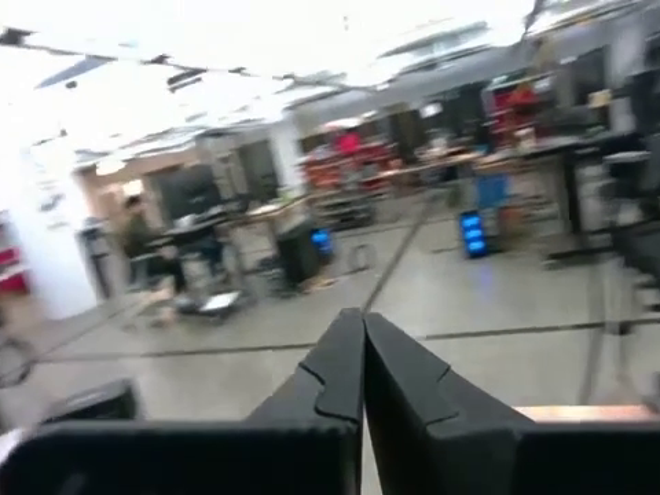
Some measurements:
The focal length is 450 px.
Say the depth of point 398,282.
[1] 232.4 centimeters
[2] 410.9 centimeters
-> 2
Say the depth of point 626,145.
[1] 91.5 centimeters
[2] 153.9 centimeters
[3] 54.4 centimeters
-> 3
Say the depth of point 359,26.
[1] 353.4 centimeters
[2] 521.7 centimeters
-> 2
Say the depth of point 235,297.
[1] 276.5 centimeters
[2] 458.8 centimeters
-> 2
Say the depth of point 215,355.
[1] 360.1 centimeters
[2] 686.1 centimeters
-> 1
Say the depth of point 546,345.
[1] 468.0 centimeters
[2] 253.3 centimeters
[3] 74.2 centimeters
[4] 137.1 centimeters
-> 2
